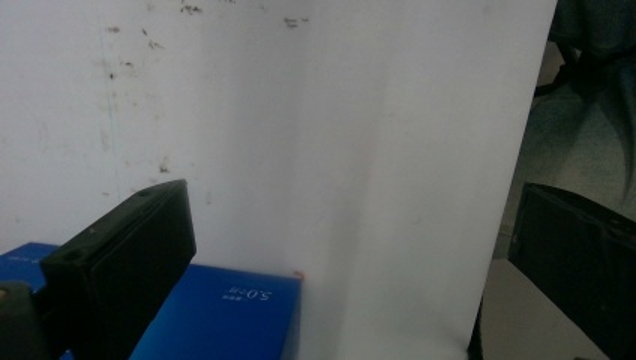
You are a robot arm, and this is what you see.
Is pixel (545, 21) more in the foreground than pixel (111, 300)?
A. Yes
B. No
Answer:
B
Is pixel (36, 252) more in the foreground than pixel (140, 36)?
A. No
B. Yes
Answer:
A
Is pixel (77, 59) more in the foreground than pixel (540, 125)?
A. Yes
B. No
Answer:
A
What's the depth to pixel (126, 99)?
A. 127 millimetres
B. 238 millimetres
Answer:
B
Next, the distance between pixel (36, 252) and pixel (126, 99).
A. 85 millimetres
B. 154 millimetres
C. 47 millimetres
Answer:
B
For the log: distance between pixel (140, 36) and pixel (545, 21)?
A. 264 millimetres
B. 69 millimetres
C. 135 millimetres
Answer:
A
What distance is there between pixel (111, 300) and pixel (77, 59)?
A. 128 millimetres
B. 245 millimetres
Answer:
B
